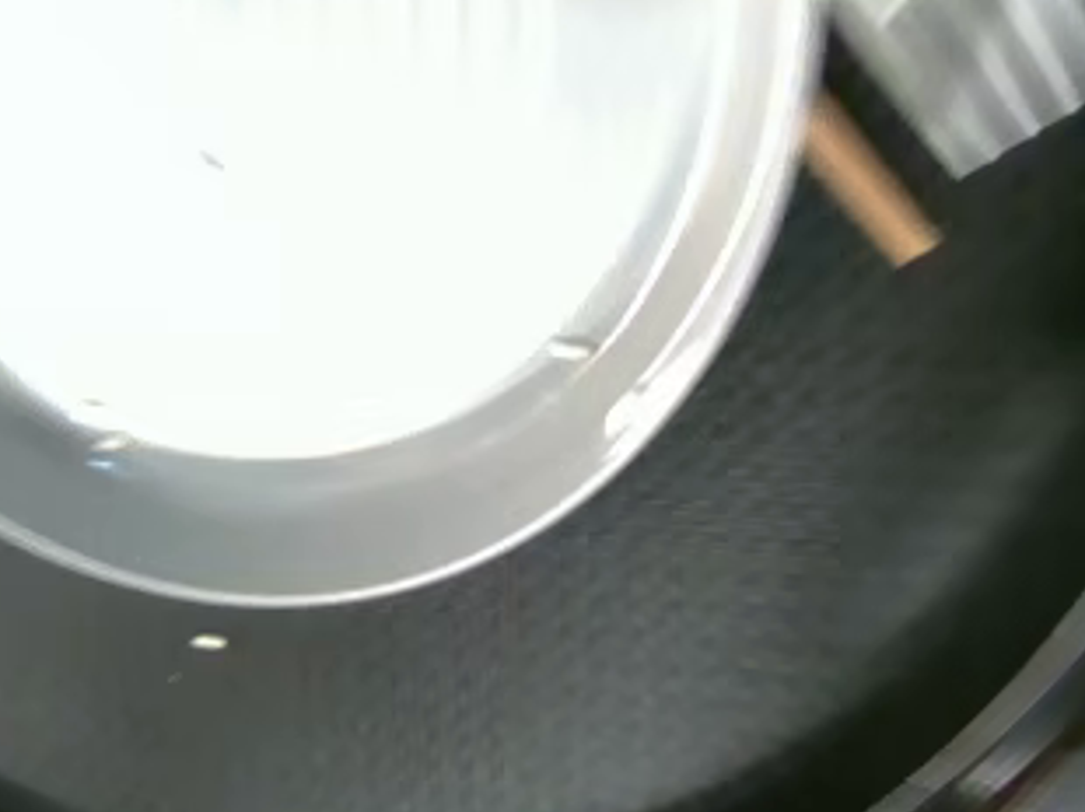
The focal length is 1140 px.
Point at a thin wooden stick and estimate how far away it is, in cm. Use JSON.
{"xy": [859, 180], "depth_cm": 16.5}
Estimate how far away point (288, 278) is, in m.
0.194
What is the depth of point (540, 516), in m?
0.201
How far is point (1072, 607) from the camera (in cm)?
17.4
